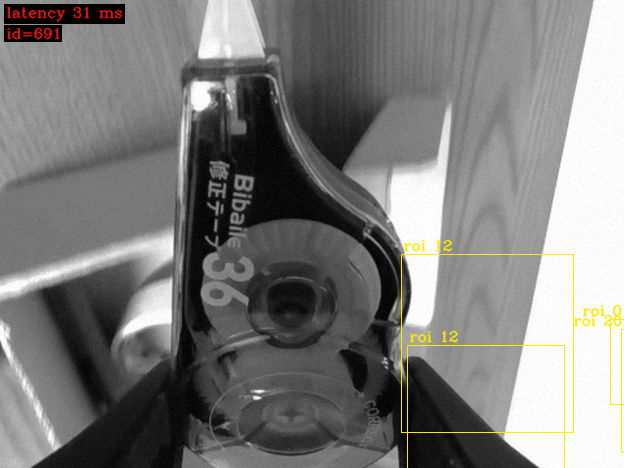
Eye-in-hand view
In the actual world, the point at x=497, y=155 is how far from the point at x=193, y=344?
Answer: 42.2 centimetres
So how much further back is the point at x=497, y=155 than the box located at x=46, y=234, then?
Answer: 26.8 centimetres
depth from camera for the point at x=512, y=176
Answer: 46.2 centimetres
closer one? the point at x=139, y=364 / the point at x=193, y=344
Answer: The point at x=193, y=344
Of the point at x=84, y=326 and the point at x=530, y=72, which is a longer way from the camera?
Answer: The point at x=530, y=72
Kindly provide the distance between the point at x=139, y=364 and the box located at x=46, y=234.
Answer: 13.9 centimetres
